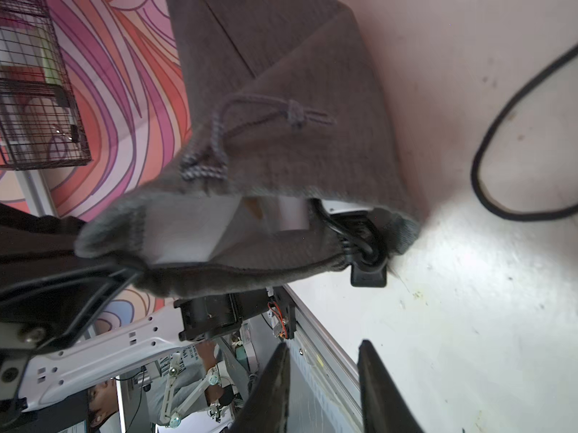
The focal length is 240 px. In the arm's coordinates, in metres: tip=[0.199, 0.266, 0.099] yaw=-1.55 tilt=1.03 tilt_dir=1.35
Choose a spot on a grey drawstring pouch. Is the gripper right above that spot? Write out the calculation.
Grey drawstring pouch: at (291, 112)
Going straight down, the gripper lands at: (461, 287)
Error right in the image ≈ -0.038 m
Error up in the image ≈ 0.087 m
Image right, in the arm's axes = (cos(yaw), sin(yaw)) = (cos(-1.55), sin(-1.55)) = (0.021, -1.000)
Image up, in the arm's axes = (-sin(yaw), cos(yaw)) = (1.000, 0.021)
Move = error right × image right + error up × image up = -0.038 × (0.021, -1.000) + 0.087 × (1.000, 0.021) = (0.086, 0.040) m
Target = tip + move = (0.199, 0.266) + (0.086, 0.040) = (0.285, 0.306) m
Distance to move = √(0.086² + 0.040²) = 0.095 m
Lined up (within 0.02 m)? 0.095 ≥ 0.02, so no
